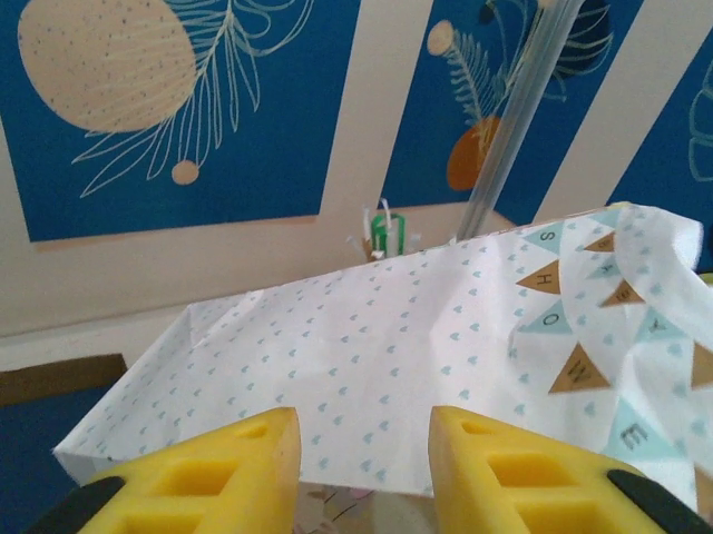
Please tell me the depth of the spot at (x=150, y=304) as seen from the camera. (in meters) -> It's 0.696 meters away.
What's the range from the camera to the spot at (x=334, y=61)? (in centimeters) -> Roughly 62.4 centimeters.
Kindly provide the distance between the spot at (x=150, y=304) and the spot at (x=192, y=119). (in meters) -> Approximately 0.305 meters.
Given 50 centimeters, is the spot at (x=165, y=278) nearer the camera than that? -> No.
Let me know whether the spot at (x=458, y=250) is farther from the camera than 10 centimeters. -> Yes.
